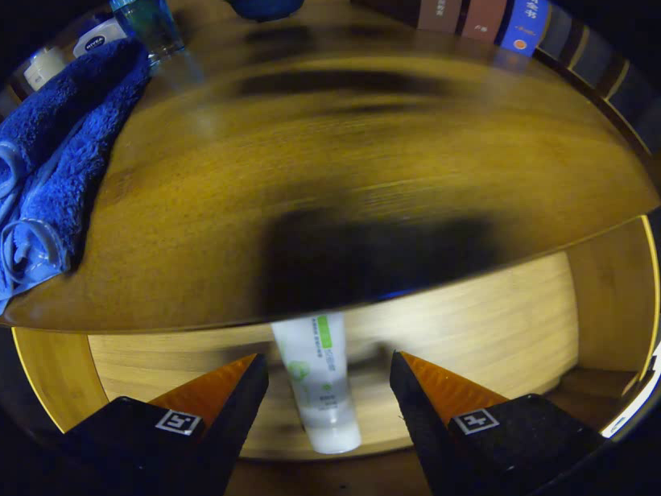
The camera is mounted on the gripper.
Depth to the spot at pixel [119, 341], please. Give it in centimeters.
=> I'd say 17.7 cm.
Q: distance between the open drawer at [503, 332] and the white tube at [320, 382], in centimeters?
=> I'd say 14.9 cm.
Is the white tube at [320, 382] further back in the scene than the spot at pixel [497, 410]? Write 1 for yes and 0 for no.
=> 1
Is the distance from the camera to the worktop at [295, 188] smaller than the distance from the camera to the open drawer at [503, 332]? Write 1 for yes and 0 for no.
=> 1
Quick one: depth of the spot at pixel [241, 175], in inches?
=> I'd say 3.0 in.
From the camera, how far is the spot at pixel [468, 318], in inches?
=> Estimated at 6.8 in.
